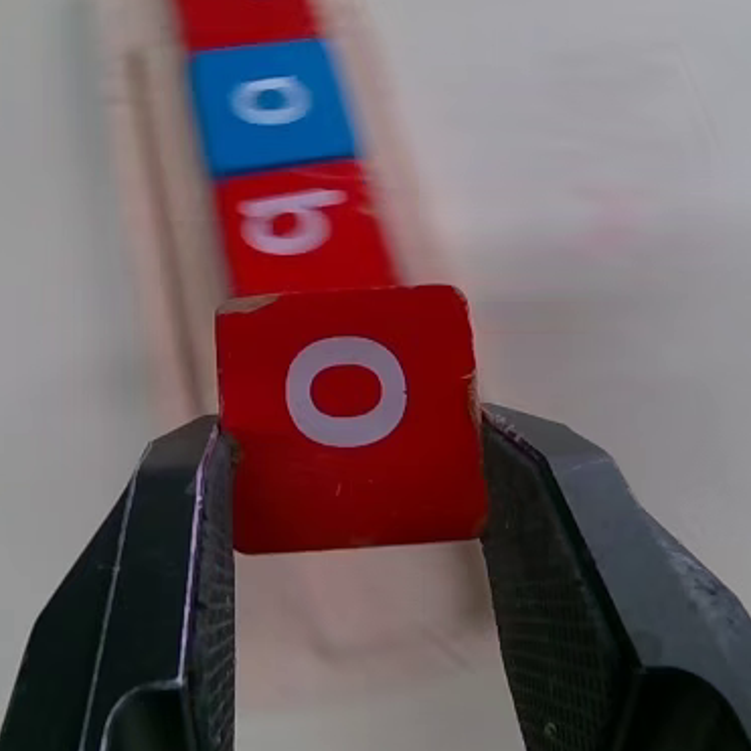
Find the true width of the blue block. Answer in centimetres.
3.1

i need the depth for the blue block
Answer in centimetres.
16.7

